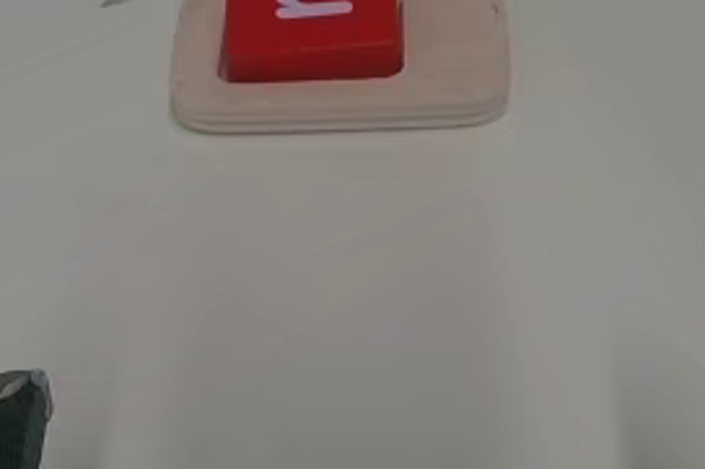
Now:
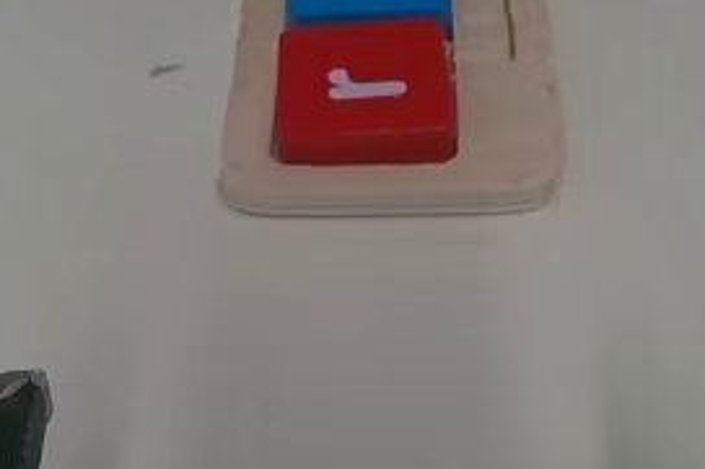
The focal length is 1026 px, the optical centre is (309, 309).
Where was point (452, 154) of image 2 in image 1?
[398, 68]
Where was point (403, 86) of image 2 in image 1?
[349, 6]
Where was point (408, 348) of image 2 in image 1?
[354, 254]
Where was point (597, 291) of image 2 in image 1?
[543, 198]
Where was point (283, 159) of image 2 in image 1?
[232, 77]
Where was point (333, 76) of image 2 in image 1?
out of view
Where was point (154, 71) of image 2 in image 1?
[108, 2]
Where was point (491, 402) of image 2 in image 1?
[436, 303]
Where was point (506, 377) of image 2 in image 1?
[452, 279]
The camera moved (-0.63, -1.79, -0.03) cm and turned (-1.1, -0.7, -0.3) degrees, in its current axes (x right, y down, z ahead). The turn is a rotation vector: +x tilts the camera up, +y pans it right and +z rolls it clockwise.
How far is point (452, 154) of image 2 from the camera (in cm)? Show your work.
In image 1: (398, 68)
Lens distortion: small
Corrected for the turn = (398, 68) rotated by (1.1, 0.7, 0.3) degrees = (412, 47)
Shift in y = 47 − 154 = -107 px
Pixels from centre = 47 − 309 = -262 px
Depth = (focal length × move down − pixels from centre × move ahead) ÷ shift = (1026 × (-1.79) − (-262) × (-0.03)) ÷ (-107) = (-1836.54 − 7.86) ÷ (-107) = -1844.4 ÷ (-107) = 17.2 cm
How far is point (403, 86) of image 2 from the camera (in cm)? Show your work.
In image 1: (349, 6)
Lens distortion: small
Corrected for the turn = (349, 6) rotated by (1.1, 0.7, 0.3) degrees = (363, -15)
Shift in y = -15 − 86 = -101 px
Pixels from centre = -15 − 309 = -324 px
Depth = (focal length × move down − pixels from centre × move ahead) ÷ shift = (1026 × (-1.79) − (-324) × (-0.03)) ÷ (-101) = (-1836.54 − 9.72) ÷ (-101) = -1846.26 ÷ (-101) = 18.3 cm
